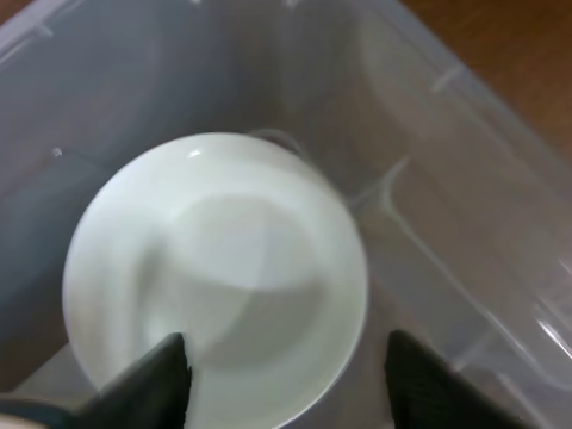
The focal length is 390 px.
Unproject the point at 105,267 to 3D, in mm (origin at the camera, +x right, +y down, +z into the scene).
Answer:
(-80, 23, 172)

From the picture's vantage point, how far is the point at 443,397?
0.062m

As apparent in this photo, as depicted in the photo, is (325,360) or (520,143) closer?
(325,360)

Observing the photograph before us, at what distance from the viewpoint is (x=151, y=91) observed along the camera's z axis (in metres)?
0.152

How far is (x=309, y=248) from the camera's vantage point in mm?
194

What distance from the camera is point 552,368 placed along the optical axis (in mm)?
204

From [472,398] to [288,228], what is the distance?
0.141m

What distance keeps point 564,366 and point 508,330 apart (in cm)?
3.4

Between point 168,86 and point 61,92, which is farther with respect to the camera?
point 168,86

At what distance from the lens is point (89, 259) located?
0.539 feet

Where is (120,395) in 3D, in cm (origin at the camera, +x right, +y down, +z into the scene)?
(-2.7, 3.0, 6.4)

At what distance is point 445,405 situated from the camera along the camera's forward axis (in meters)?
0.060

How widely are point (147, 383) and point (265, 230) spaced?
5.25 inches

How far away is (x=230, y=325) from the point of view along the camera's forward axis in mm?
194

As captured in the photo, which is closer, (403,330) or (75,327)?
(75,327)

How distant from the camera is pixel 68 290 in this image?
158mm

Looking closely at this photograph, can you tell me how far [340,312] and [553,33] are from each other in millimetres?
222

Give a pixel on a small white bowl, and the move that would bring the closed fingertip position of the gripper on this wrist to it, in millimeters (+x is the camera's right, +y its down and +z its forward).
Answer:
[217, 274], offset (-36, -3, 104)
